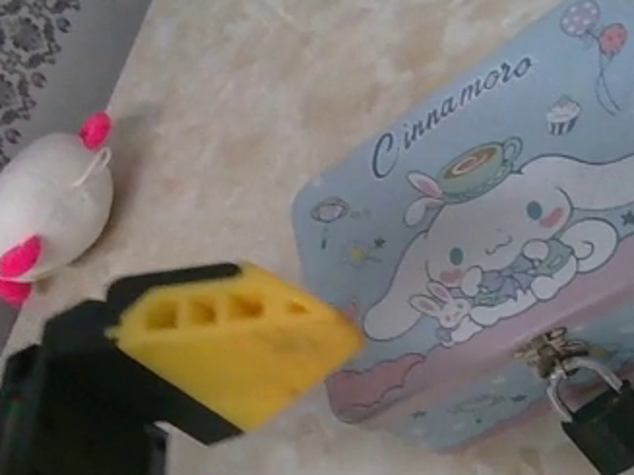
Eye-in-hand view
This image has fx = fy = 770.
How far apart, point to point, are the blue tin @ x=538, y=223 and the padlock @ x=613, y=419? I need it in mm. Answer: 80 millimeters
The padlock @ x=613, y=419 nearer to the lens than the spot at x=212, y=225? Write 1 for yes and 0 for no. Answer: 1
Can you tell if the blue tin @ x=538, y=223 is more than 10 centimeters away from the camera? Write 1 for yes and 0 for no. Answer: 1
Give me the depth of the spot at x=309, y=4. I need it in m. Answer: 0.58 meters
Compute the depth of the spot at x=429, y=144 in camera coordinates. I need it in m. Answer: 0.33 meters
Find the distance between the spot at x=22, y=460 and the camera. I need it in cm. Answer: 19 centimeters
